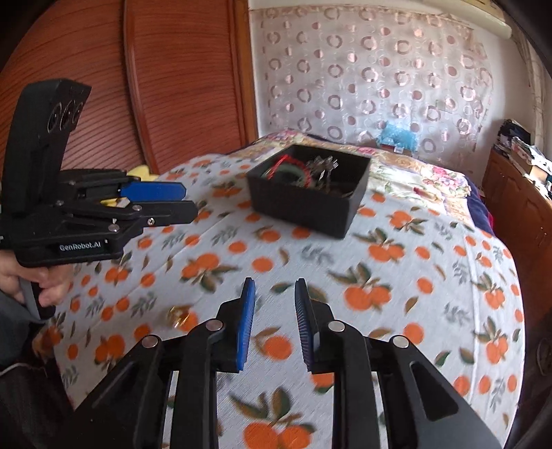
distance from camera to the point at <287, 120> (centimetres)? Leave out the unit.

205.5

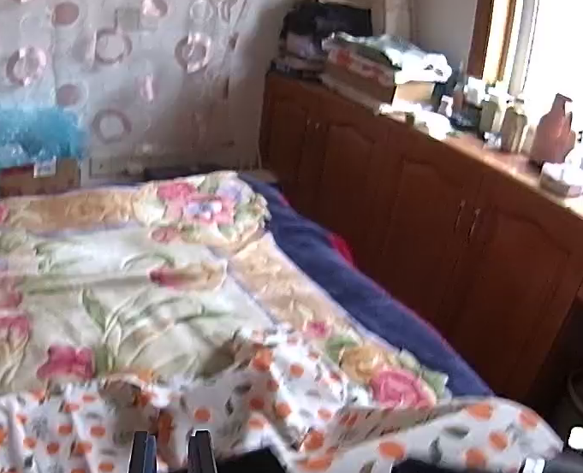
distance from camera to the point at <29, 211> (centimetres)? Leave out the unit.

116.4

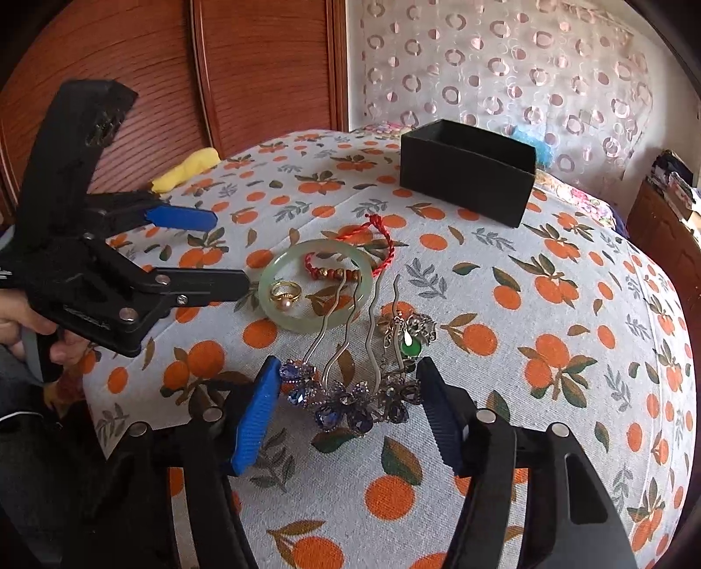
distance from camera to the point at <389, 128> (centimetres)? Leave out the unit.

124.6

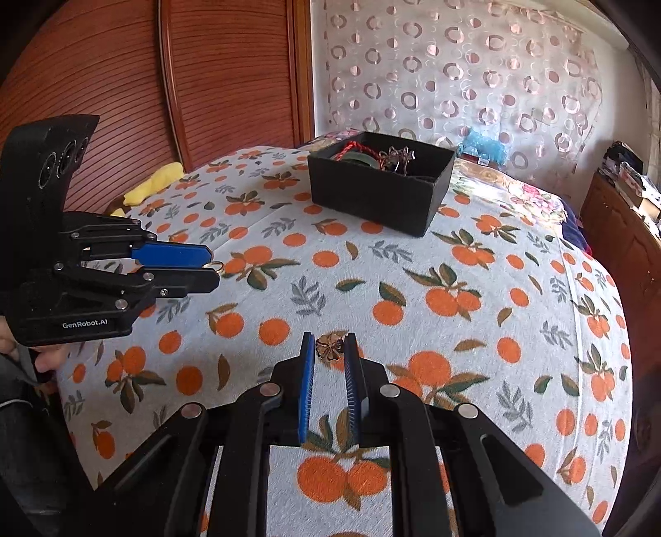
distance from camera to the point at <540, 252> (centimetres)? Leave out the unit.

20.9

